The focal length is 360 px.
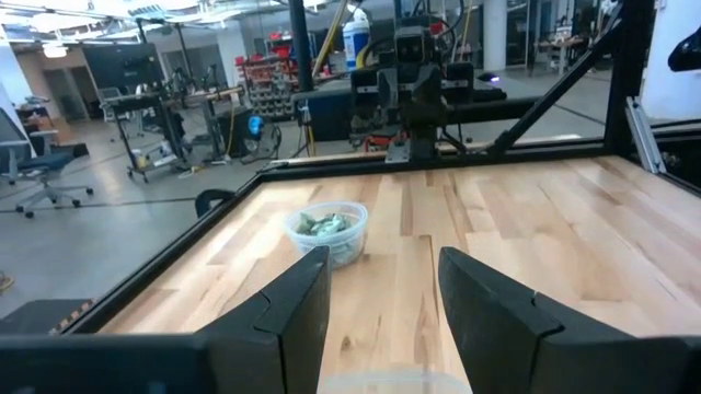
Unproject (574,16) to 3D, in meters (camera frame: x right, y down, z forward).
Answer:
(2.486, -2.069, 3.947)

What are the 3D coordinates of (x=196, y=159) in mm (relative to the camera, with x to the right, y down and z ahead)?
(-1603, -422, 3608)

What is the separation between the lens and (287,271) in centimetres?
8.6

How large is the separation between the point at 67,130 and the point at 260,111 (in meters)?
2.289

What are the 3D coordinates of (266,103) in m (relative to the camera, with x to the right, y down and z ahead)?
(-0.927, -1.038, 3.779)

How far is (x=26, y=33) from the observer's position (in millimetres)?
3734

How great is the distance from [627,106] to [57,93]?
17.495 ft

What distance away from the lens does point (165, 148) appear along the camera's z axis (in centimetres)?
360.5

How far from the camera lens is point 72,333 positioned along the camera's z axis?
1.064ft

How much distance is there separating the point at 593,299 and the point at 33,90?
17.694 feet

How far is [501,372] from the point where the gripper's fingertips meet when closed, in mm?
46

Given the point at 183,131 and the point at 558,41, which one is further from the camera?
the point at 558,41

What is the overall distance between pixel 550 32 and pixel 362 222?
4.713m

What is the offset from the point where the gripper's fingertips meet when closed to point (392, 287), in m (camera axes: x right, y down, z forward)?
(0.030, 0.071, 0.258)

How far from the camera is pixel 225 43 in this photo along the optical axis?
398.2cm

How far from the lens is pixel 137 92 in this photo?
334.0 cm

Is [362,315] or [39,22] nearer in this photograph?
[362,315]

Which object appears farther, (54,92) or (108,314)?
(54,92)

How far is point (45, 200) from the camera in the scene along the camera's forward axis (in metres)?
3.173

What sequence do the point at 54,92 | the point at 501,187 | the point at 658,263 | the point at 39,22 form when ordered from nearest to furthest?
the point at 658,263, the point at 501,187, the point at 39,22, the point at 54,92

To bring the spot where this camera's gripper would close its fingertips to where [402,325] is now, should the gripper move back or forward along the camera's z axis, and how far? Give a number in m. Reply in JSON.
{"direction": "forward", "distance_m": 0.208}

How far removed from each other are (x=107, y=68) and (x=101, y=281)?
2.172 m

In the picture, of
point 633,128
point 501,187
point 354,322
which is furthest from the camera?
point 633,128

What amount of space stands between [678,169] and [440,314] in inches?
23.35

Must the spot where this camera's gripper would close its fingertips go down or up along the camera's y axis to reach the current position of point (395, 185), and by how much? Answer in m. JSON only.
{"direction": "up", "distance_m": 0.045}

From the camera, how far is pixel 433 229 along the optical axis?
46.3 cm

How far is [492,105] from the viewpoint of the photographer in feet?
2.758
